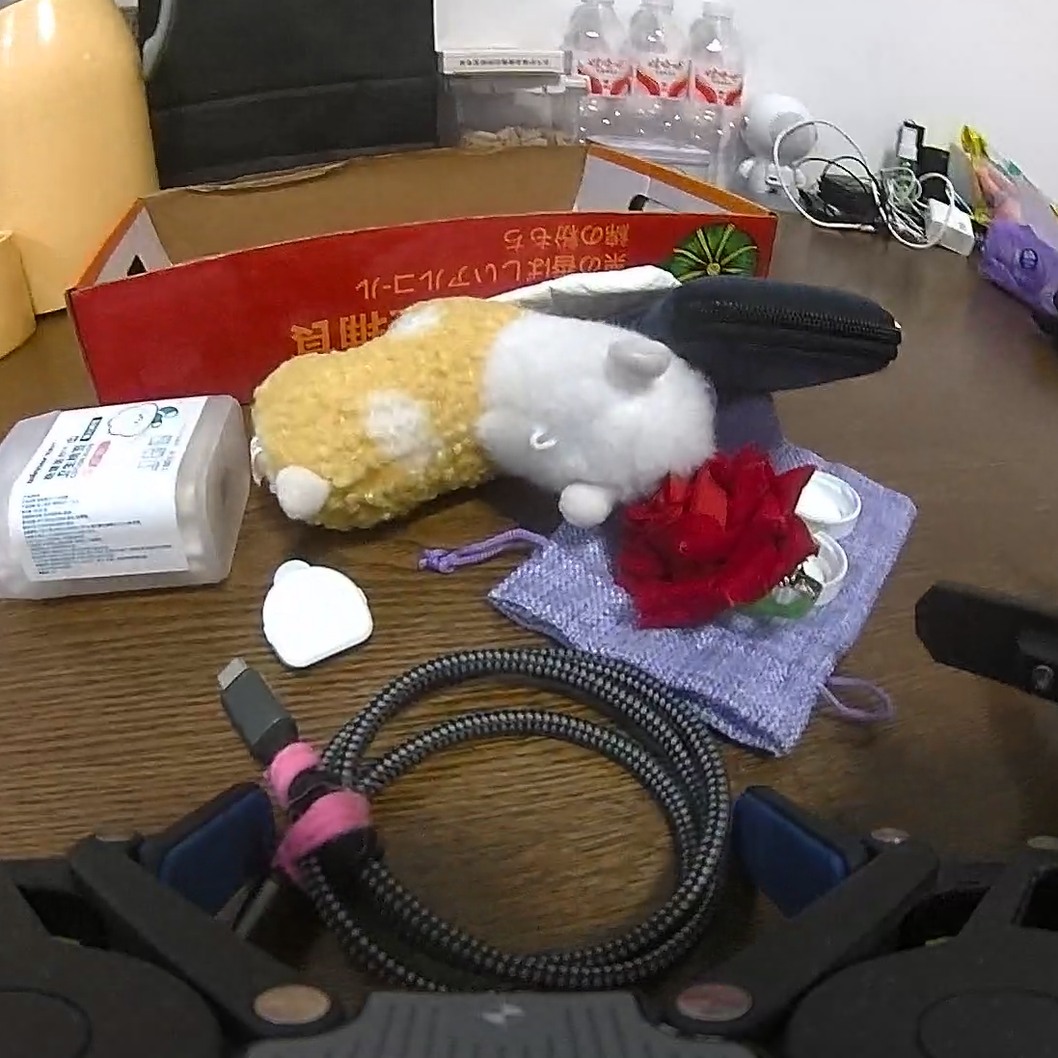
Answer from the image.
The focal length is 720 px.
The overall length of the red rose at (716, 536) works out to 5.3 centimeters.
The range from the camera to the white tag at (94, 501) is 17.3 centimeters.
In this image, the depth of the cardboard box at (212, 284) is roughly 24.0 centimeters.
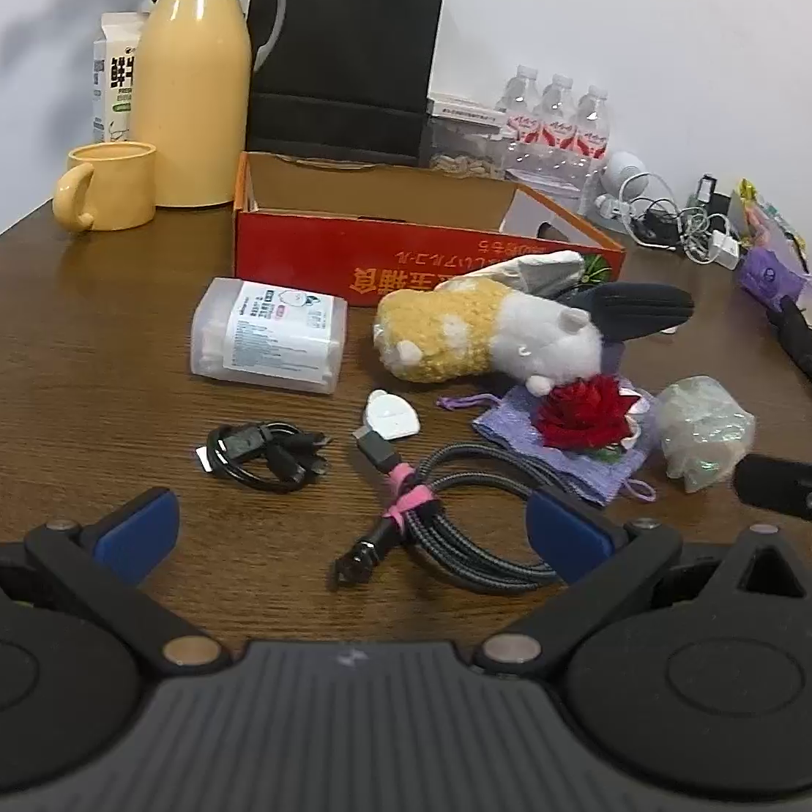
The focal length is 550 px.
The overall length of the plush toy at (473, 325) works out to 12.8 centimeters.
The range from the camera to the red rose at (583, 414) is 26.9 centimeters.
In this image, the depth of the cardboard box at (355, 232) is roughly 37.8 centimeters.
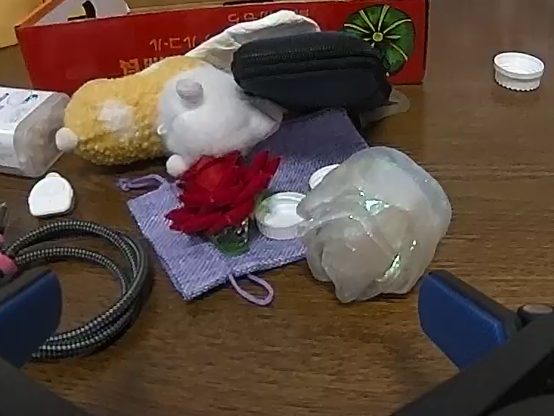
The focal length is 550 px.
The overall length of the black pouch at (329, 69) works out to 7.6 centimeters.
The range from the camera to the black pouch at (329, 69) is 25.7 centimeters.
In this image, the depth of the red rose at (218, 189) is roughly 25.6 centimeters.
